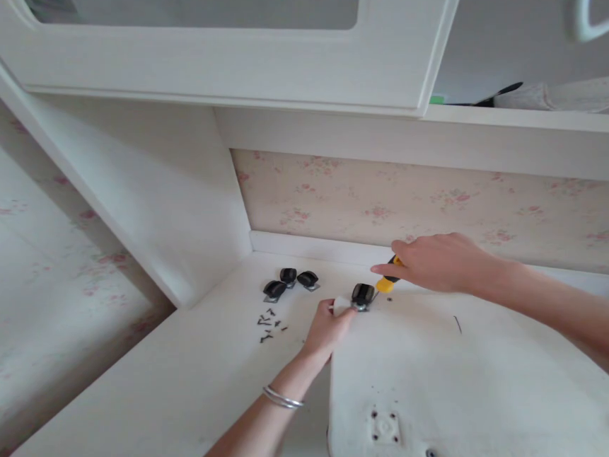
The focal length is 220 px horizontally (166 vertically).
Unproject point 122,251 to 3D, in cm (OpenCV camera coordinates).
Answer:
(-35.4, 6.2, 52.1)

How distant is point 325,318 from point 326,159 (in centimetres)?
44.1

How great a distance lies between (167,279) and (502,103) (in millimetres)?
675

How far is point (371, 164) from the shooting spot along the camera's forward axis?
49.1 cm

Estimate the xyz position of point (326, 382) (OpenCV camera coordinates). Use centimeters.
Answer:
(3.3, 28.8, 30.3)

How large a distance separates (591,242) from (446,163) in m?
0.499

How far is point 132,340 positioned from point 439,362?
0.660 metres

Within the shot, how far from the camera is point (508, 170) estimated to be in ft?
1.293

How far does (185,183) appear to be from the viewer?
473mm

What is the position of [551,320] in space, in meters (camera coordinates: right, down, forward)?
(0.185, 0.092, 0.128)

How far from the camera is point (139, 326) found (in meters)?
0.602

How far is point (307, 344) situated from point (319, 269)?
0.324 m

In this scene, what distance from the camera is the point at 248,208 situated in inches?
28.28

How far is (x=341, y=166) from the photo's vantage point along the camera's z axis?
51.9 cm

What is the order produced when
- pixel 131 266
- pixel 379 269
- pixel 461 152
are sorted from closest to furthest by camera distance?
pixel 379 269 < pixel 461 152 < pixel 131 266

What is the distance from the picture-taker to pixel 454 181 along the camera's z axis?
449 mm

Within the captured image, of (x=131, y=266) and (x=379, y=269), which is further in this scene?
(x=131, y=266)

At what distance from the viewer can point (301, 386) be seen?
0.301 metres

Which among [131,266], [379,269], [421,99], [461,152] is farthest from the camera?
[131,266]

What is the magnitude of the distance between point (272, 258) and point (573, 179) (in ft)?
2.594

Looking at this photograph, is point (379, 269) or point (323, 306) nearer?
point (379, 269)

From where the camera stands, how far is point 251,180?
0.636 metres

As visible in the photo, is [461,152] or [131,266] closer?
[461,152]
